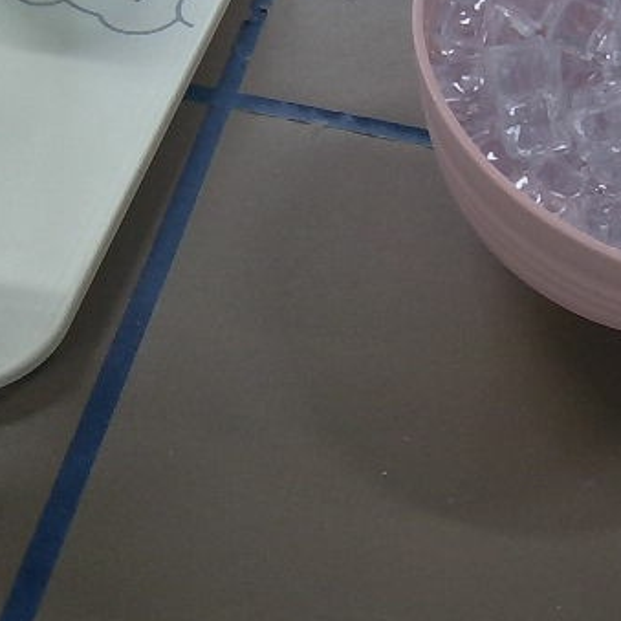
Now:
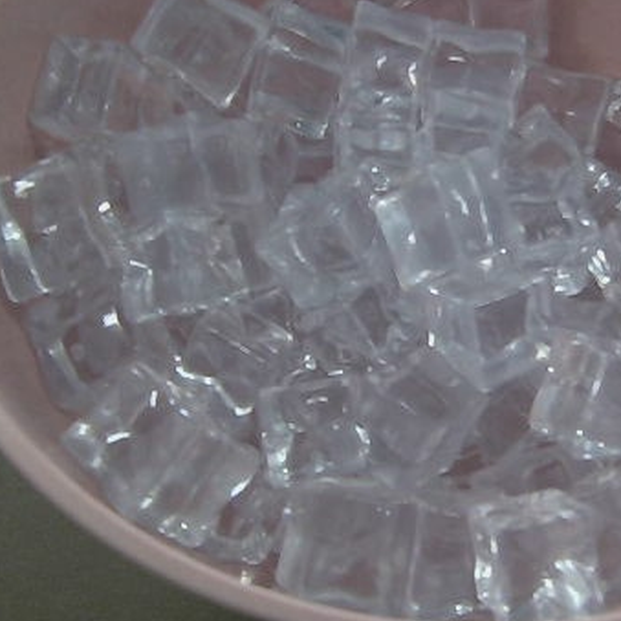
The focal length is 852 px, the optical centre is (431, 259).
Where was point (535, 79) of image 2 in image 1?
out of view
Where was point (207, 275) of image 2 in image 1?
[541, 134]
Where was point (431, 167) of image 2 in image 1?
out of view
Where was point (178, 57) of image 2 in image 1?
[508, 2]
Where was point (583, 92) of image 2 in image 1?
out of view
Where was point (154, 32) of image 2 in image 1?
out of view
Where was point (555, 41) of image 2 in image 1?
out of view
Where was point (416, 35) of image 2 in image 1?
out of view
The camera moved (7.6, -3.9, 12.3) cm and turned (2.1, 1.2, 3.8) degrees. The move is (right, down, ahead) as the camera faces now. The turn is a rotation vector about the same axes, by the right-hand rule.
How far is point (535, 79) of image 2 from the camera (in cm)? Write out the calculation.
In image 1: out of view, so can't triangulate
Depth ≈ 22.8 cm
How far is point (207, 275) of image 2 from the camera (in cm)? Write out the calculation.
In image 1: (541, 134)
Lens distortion: small
With the camera's turn undone = (541, 134) rotated by (-2.1, -1.2, -3.8) degrees = (515, 160)
Disparity in x = 515 - 207 = 308 px
Pixels from centre = 515 - 431 = 84 px
Depth = (focal length * move right - pixels from centre * move ahead) / disparity = (852 * 7.6 - 84 * 12.3) / 308 = (6475.2 - 1033.2) / 308 = 5442 / 308 = 17.7 cm
